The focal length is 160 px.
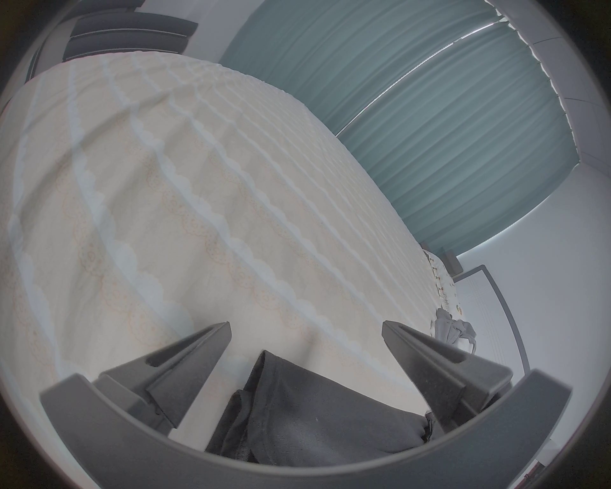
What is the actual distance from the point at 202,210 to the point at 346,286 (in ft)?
0.656

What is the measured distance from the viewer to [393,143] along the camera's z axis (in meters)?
1.127

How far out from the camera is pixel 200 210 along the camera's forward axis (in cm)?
13.2

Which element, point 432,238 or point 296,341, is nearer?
point 296,341

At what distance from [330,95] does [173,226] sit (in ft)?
5.205

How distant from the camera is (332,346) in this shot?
0.159m

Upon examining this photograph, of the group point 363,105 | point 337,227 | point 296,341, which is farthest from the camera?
point 363,105

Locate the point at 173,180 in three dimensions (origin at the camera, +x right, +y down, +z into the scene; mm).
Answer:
(-121, -60, 123)

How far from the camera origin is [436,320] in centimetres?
46.5

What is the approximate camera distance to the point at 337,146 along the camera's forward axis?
30.01 inches

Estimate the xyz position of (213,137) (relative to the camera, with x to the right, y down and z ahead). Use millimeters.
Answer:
(-124, -147, 184)

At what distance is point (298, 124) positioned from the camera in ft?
1.673

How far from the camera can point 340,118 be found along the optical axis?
1157mm

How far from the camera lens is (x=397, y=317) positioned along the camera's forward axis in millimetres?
301

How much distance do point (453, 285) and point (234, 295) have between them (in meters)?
1.714

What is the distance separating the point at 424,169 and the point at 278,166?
1.471 meters

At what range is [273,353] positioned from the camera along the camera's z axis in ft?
0.385

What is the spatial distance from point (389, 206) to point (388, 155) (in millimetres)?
578

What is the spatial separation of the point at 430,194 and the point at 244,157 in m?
1.619

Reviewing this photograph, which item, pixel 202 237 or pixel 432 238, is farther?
pixel 432 238

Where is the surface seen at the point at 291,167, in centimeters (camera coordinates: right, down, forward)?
(-2.4, -14.3, 29.1)

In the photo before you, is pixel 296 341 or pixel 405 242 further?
pixel 405 242

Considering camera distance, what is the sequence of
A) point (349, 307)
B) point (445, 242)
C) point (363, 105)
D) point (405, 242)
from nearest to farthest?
point (349, 307)
point (405, 242)
point (363, 105)
point (445, 242)
